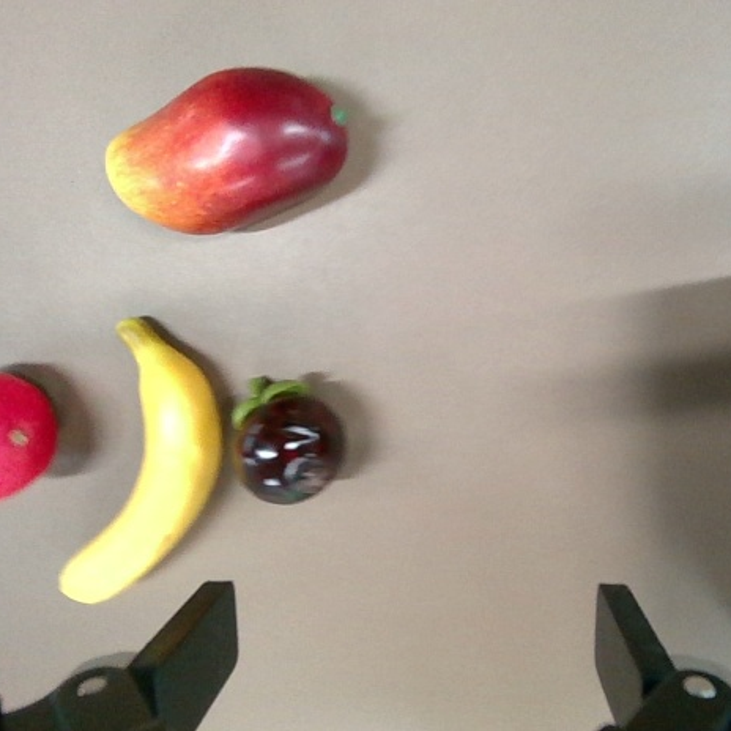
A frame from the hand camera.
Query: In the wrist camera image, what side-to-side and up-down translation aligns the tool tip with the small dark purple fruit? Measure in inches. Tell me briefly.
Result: 3.0 inches left and 0.6 inches up, roughly.
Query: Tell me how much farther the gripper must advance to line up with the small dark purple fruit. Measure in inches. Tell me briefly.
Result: About 6.0 inches.
